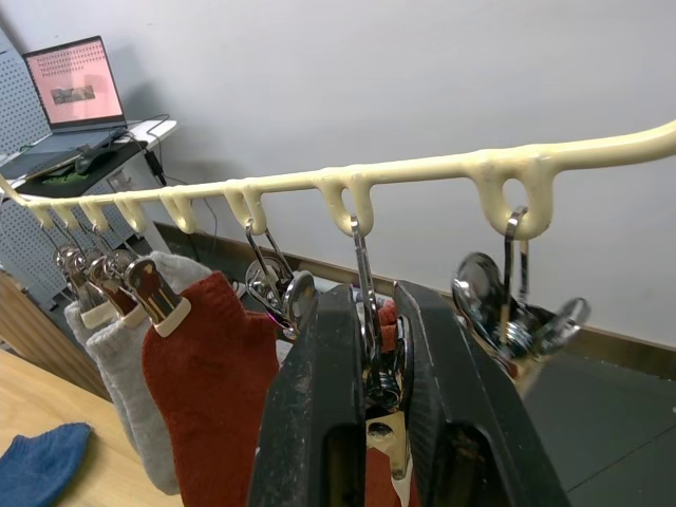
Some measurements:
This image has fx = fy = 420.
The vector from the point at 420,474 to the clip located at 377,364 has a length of 0.023 metres.
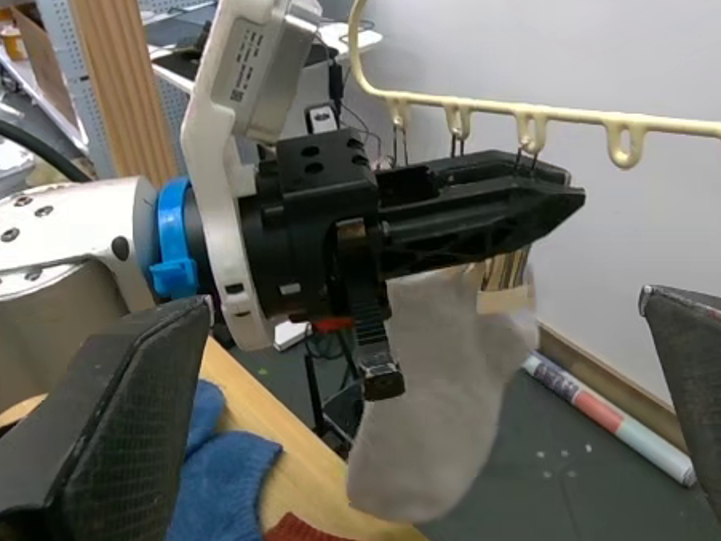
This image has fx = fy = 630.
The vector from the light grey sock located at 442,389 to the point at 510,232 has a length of 0.111 metres.
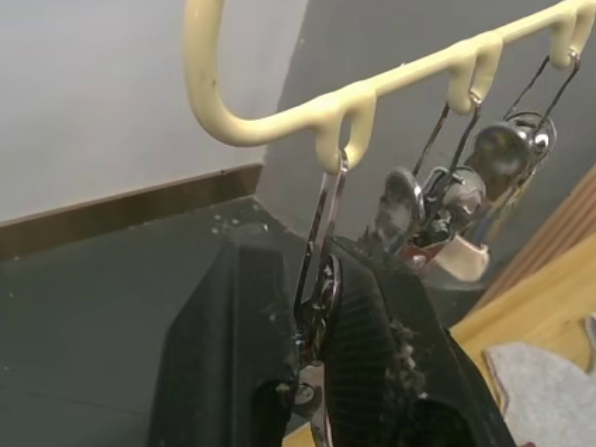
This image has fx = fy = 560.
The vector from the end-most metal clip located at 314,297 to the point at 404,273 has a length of 0.018 metres.
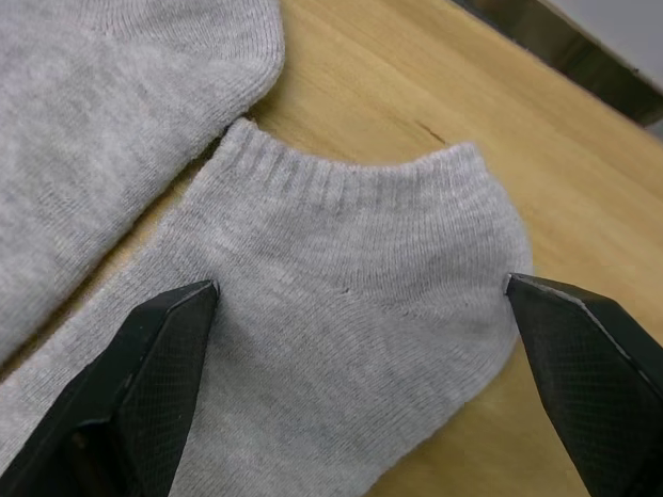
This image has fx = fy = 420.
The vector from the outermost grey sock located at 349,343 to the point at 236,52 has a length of 0.084 metres.
